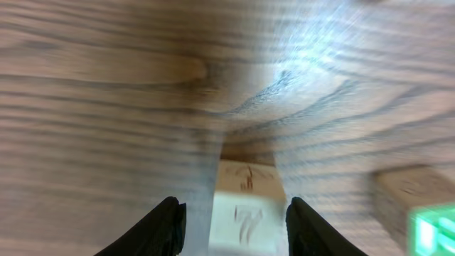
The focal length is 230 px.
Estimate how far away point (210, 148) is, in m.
0.121
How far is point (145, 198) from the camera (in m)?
0.133
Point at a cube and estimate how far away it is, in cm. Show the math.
Pixel: (250, 195)
Edge pixels: (213, 203), (284, 212)
Size in the image = sqrt((284 - 213)**2 + (212 - 203)**2) = 72 px
Real size ~ 2.9 cm
Distance = focal length * real size / size in the image = 230 * 2.9 / 72 = 9.3 cm
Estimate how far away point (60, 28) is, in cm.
10.6
